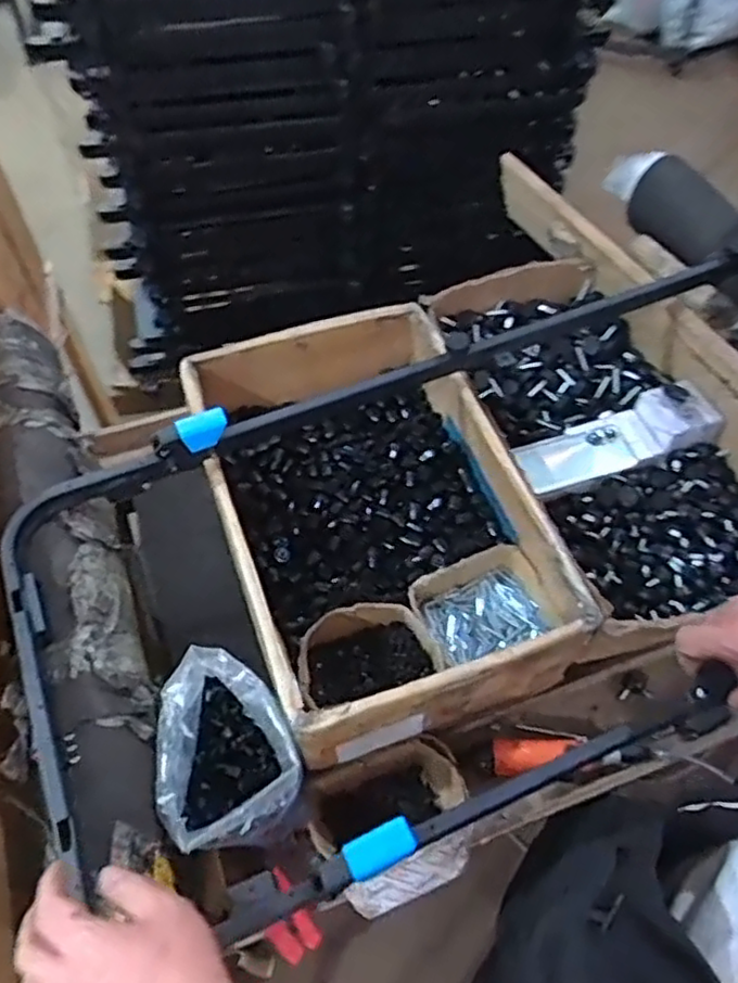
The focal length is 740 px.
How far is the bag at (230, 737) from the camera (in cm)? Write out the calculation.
Edge pixels: (220, 648), (220, 849)
Physical span ≈ 21.4 cm
Span in pixels = 849 - 648 = 201 px
Distance = focal length * physical span / span in pixels = 740 * 21.4 / 201 = 78.8 cm
